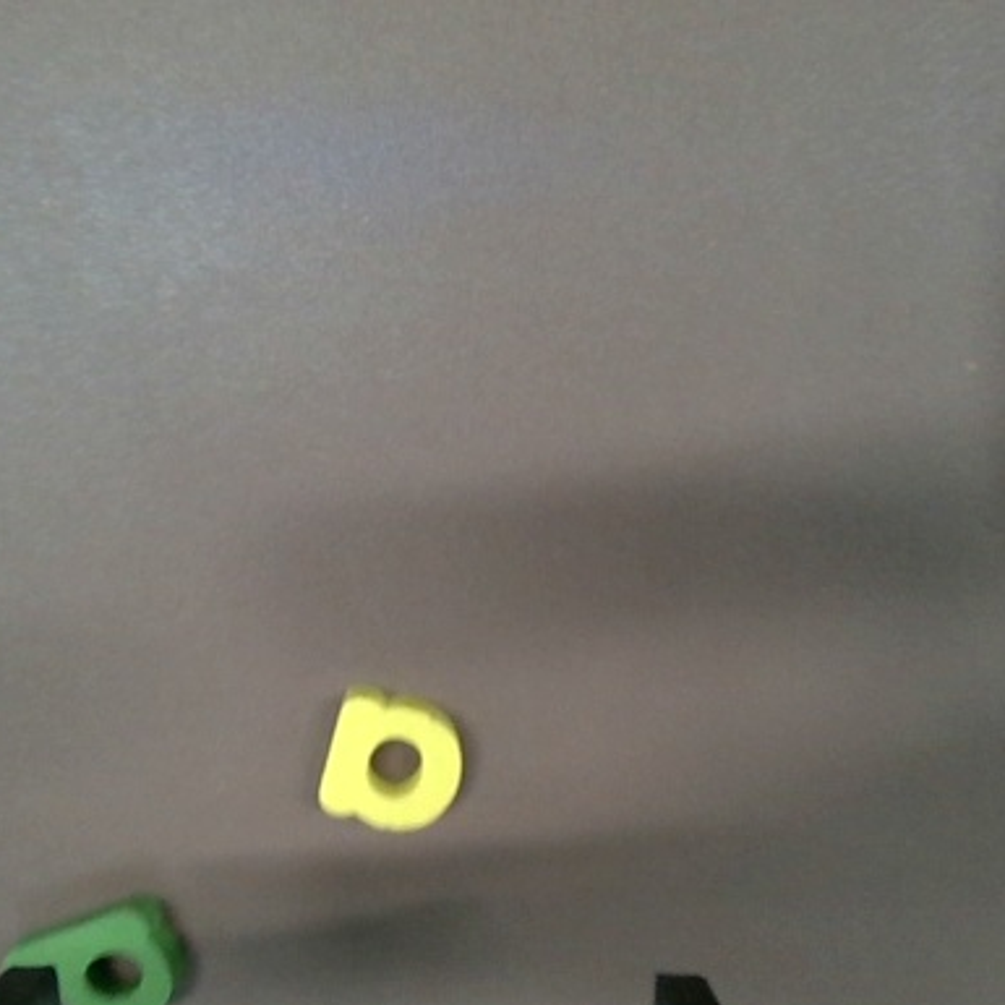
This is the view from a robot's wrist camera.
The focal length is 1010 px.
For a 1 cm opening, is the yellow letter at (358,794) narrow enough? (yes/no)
No
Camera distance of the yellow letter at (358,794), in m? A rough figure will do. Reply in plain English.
From the lens, the yellow letter at (358,794) is about 0.19 m away.
